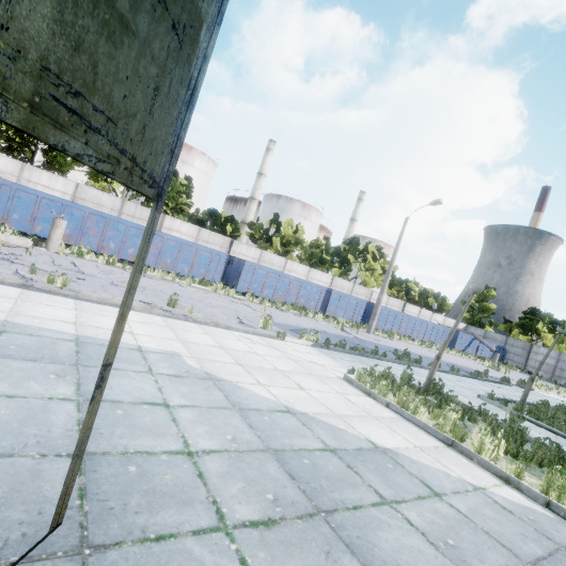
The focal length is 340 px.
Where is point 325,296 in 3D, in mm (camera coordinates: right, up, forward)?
(3221, -1022, 26028)

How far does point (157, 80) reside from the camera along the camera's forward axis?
1670mm

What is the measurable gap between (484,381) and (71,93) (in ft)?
70.4

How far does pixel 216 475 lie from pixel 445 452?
4.48m

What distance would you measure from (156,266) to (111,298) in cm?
1027

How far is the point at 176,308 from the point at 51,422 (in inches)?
300

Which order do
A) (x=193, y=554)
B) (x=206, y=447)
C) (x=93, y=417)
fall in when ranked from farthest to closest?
1. (x=206, y=447)
2. (x=193, y=554)
3. (x=93, y=417)

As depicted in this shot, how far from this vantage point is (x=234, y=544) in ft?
8.38

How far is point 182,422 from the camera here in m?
4.05

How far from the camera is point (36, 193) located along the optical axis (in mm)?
15855

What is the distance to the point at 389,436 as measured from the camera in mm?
5806

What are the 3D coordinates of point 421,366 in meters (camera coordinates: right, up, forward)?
(6.30, -3.82, 15.58)

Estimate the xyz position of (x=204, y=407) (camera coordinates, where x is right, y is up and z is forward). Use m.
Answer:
(-1.06, -1.69, 4.63)

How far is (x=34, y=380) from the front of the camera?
12.8ft

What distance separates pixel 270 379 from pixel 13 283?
6.16m

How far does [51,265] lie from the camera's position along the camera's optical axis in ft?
36.9

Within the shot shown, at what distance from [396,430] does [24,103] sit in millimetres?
6705

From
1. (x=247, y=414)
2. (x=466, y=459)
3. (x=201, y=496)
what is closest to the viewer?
(x=201, y=496)

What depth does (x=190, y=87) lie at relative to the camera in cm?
196

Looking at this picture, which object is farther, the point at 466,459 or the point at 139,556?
the point at 466,459

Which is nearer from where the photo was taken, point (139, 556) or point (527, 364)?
point (139, 556)

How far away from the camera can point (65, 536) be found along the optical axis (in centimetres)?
218

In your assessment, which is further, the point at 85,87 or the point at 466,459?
the point at 466,459
